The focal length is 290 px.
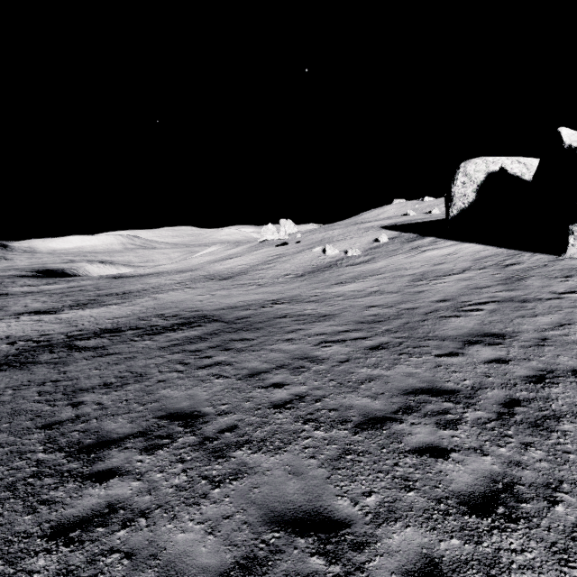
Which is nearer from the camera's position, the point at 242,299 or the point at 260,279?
the point at 242,299

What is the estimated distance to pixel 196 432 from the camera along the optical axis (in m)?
6.23

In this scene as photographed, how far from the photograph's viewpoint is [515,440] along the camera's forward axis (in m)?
4.89

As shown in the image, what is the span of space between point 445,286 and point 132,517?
16.3 meters

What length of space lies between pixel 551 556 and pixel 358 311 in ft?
37.1

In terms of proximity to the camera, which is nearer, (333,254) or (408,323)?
(408,323)

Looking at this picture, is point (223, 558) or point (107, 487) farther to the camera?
point (107, 487)

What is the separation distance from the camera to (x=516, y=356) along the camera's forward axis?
7656 mm

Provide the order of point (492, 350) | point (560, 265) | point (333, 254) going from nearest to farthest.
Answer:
point (492, 350) → point (560, 265) → point (333, 254)

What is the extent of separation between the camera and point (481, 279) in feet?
51.1

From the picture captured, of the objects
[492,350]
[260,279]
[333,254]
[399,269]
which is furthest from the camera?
[333,254]

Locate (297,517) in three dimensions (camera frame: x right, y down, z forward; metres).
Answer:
(0.12, 3.14, 3.95)

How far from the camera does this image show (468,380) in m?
6.86

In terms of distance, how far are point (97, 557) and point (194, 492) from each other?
1319mm

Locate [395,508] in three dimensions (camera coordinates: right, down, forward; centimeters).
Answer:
(146, 299, 393)

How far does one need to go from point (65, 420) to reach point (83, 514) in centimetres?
396

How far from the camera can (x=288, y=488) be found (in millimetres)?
4461

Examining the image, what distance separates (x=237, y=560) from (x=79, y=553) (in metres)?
2.16

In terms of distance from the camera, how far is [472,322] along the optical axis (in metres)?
10.5

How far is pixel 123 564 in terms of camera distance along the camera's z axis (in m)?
3.59

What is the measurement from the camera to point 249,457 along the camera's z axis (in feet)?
17.2

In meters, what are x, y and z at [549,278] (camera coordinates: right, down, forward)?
(12.45, -0.49, 13.77)

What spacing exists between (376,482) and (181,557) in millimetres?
2802
